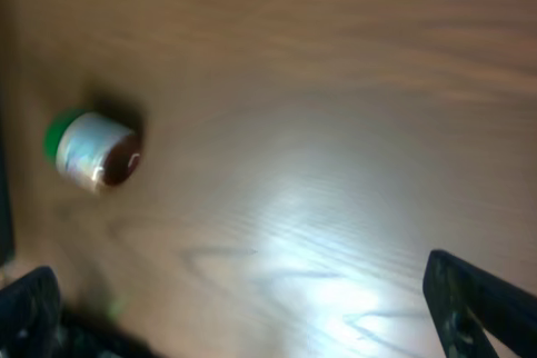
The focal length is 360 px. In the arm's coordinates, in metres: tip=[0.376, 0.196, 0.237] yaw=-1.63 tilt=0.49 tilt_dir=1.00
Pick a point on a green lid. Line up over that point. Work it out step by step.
Green lid: at (66, 118)
Going straight down, the gripper lands at: (353, 146)
Error right in the image ≈ -0.285 m
Error up in the image ≈ 0.016 m
Image right, in the arm's axes = (cos(yaw), sin(yaw)) = (cos(-1.63), sin(-1.63)) = (-0.059, -0.998)
Image up, in the arm's axes = (-sin(yaw), cos(yaw)) = (0.998, -0.059)
Move = error right * image right + error up * image up = -0.285 * (-0.059, -0.998) + 0.016 * (0.998, -0.059) = (0.033, 0.283) m
Goal = tip + move = (0.376, 0.196) + (0.033, 0.283) = (0.409, 0.479) m
Distance to move = sqrt(0.033^2 + 0.283^2) = 0.285 m
Lined up before the move (within 0.02 m)? 0.285 >= 0.02, so no
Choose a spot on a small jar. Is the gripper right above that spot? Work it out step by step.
Small jar: at (91, 146)
Going straight down, the gripper lands at: (353, 146)
Error right in the image ≈ -0.245 m
Error up in the image ≈ -0.010 m
Image right, in the arm's axes = (cos(yaw), sin(yaw)) = (cos(-1.63), sin(-1.63)) = (-0.059, -0.998)
Image up, in the arm's axes = (-sin(yaw), cos(yaw)) = (0.998, -0.059)
Move = error right * image right + error up * image up = -0.245 * (-0.059, -0.998) + (-0.010) * (0.998, -0.059) = (0.004, 0.245) m
Goal = tip + move = (0.376, 0.196) + (0.004, 0.245) = (0.380, 0.441) m
Distance to move = sqrt(0.004^2 + 0.245^2) = 0.245 m
Lined up (within 0.02 m)? 0.245 >= 0.02, so no
